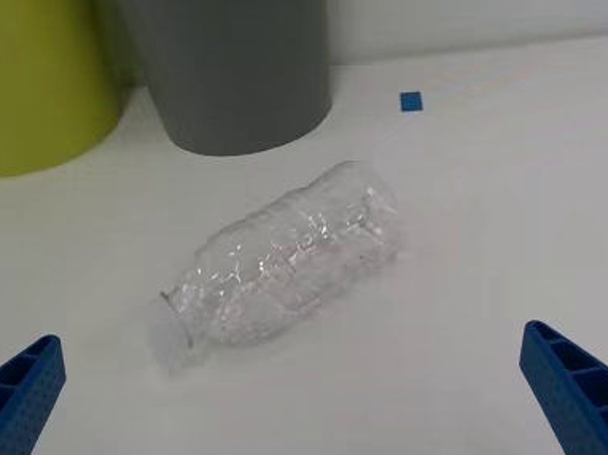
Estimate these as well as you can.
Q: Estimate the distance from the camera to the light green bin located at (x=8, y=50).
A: around 49.9 centimetres
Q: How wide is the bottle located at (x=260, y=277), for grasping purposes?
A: around 6.7 centimetres
